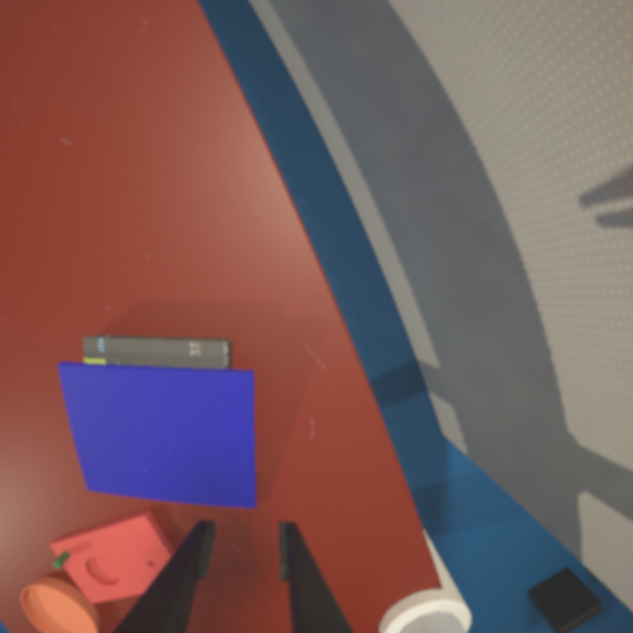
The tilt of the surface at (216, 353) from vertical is 90 degrees.
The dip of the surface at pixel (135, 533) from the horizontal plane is 0 degrees.
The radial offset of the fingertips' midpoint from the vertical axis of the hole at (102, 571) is 22cm.
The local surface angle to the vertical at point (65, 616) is 90 degrees.
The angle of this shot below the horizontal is 86 degrees.
